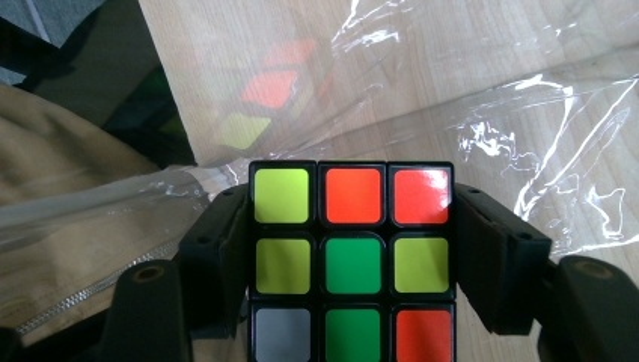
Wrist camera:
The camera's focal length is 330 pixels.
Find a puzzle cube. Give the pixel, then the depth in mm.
351,261, 87 millimeters

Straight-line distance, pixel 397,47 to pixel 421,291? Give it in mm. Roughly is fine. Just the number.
141

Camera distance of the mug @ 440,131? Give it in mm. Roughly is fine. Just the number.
Not in frame.

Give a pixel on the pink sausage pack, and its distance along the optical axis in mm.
Not visible.

